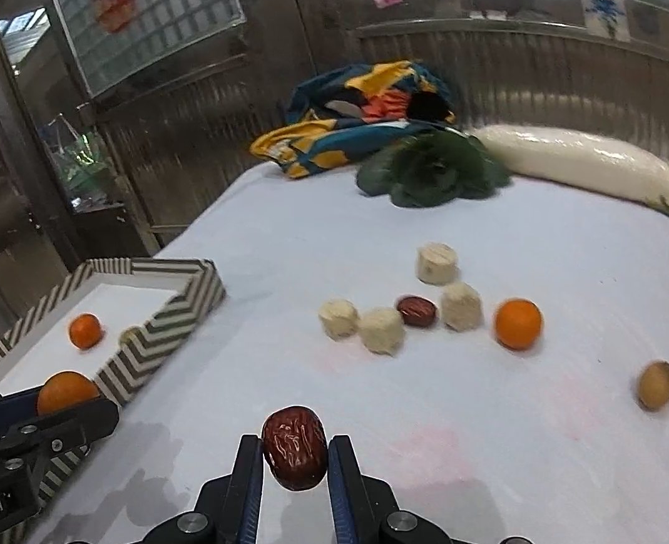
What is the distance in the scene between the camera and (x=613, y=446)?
5.93 inches

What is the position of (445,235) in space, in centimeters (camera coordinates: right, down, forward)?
(10.4, -3.7, 35.1)

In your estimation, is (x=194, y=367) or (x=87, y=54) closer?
(x=194, y=367)

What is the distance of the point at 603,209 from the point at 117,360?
0.49 meters

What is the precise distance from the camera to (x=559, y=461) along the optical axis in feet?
0.51

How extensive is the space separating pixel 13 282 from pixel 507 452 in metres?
2.55

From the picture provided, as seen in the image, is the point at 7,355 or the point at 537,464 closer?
the point at 537,464

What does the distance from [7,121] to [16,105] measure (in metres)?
0.10

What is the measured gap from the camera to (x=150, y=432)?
0.21 meters

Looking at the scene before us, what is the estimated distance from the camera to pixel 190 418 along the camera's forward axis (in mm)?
221

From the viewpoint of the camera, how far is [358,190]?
482 mm

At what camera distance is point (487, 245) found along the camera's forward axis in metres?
0.33

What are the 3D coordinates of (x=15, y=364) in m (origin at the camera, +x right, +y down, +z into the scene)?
(-0.356, 0.086, 0.316)

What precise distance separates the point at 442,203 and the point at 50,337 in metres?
0.46

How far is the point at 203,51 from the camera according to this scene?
29.35 inches

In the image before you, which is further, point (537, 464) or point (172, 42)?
point (172, 42)

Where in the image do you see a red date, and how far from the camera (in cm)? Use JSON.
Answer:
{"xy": [294, 447], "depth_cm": 11.0}

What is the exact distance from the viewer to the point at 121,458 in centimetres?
19.9
